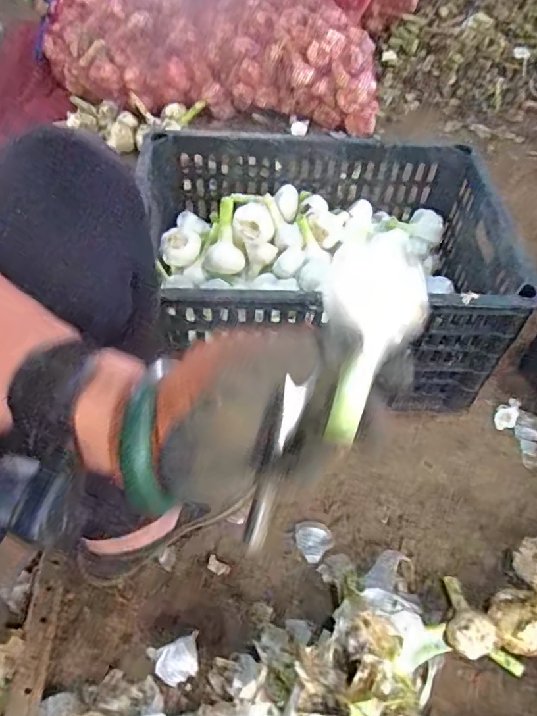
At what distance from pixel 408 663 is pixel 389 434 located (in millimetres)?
275

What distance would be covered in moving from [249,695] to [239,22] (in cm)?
112.8

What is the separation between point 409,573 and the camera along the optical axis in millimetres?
554

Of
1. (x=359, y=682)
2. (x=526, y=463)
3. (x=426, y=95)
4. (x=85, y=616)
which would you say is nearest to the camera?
(x=359, y=682)

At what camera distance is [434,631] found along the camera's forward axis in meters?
0.50

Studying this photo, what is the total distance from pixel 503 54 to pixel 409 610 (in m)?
1.19

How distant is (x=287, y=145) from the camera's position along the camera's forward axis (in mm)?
700

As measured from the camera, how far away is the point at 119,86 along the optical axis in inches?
42.06

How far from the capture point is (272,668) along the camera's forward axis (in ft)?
1.57

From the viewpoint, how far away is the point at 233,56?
1.01m

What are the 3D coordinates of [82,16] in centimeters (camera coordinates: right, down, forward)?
(-38.1, -70.2, 109.2)

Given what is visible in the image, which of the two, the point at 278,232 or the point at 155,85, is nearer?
the point at 278,232

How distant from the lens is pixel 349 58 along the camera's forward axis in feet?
3.35

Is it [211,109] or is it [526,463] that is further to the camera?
[211,109]

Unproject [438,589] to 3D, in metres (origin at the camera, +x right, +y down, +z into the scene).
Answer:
(0.185, 0.252, 0.543)

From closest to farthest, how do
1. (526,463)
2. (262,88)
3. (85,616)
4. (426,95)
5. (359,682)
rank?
(359,682), (85,616), (526,463), (262,88), (426,95)

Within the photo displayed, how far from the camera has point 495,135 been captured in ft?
3.58

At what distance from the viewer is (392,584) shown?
1.785 ft

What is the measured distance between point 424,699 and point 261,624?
17.4 centimetres

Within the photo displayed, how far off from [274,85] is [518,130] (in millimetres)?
539

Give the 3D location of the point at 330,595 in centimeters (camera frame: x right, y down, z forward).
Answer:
(6.8, 26.1, 55.3)

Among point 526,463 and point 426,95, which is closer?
point 526,463

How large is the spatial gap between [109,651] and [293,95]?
1012 mm
